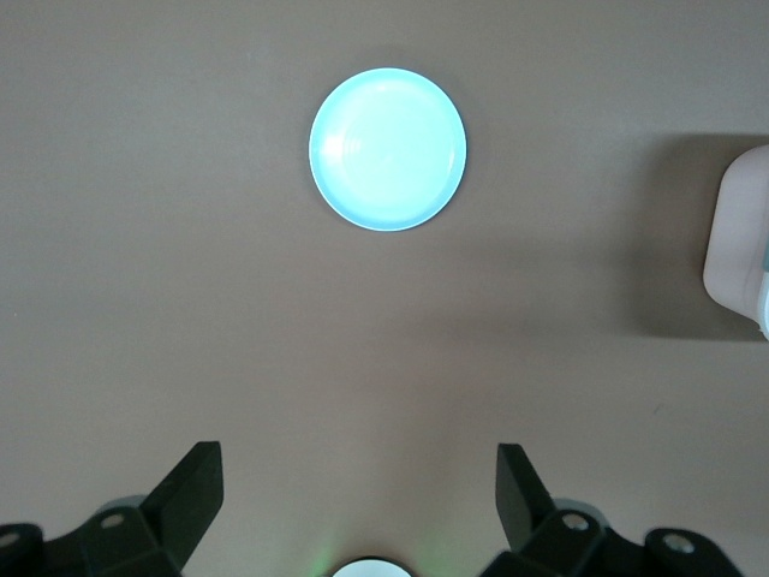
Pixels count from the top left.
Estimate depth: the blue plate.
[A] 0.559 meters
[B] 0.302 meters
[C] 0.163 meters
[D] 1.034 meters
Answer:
A
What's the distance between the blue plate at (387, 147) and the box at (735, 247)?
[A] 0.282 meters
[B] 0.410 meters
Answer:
B
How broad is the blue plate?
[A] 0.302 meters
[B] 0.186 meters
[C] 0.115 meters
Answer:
B
